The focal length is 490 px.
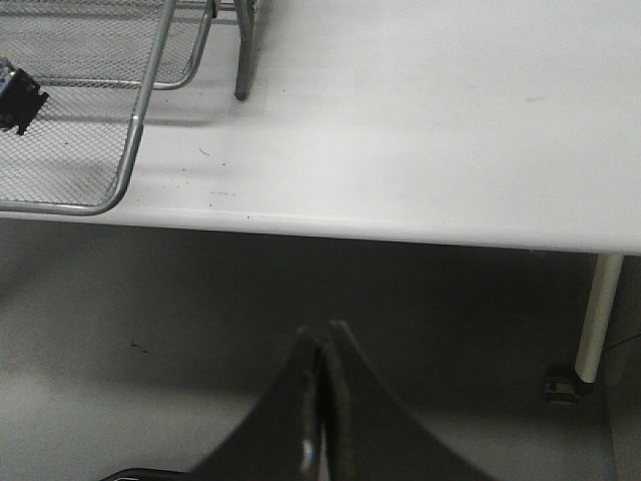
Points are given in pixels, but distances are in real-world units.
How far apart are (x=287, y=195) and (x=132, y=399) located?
0.849 m

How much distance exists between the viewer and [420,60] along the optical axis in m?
0.431

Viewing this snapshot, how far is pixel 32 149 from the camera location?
0.417m

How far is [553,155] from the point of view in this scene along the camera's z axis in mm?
383

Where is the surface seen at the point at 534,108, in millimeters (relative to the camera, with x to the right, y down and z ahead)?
(175, -97, 402)

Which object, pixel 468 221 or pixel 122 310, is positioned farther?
pixel 122 310

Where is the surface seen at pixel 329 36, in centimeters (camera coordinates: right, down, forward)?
(1.0, -17.4, 45.0)

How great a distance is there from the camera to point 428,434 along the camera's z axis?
0.226 ft

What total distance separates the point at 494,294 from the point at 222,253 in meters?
0.616

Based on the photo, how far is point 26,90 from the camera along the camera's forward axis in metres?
0.296

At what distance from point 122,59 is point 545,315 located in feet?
3.084

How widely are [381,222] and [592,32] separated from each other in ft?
0.854

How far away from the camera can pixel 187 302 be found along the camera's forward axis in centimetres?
112.1

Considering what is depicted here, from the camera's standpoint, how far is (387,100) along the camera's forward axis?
0.415m

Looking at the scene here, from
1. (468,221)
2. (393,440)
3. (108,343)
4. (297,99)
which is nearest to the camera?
(393,440)

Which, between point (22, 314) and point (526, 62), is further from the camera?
point (22, 314)

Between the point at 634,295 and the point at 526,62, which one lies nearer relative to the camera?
the point at 526,62

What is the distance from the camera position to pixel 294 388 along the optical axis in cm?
8.3

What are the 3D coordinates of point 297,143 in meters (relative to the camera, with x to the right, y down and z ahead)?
(-0.016, -0.070, 0.403)

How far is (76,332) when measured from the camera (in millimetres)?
1118

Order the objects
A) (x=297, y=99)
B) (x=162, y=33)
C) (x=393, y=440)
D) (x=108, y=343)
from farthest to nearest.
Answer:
(x=108, y=343) → (x=297, y=99) → (x=162, y=33) → (x=393, y=440)

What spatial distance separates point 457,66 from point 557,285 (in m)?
0.788

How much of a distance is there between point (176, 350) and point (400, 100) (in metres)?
0.851
